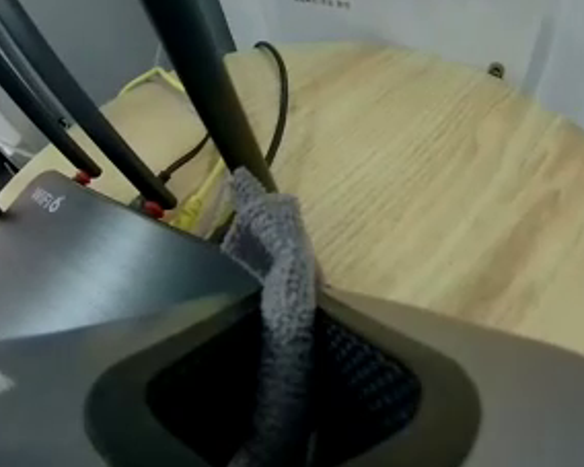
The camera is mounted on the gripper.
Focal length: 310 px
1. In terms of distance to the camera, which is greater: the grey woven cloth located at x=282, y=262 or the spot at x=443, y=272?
spot at x=443, y=272
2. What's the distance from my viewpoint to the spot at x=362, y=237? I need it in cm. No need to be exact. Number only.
18
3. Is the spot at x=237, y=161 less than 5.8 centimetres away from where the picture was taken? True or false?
false
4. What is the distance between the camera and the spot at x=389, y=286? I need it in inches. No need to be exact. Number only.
6
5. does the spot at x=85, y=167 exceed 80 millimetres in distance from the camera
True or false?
true
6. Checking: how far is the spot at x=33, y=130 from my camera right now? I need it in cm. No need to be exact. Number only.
31
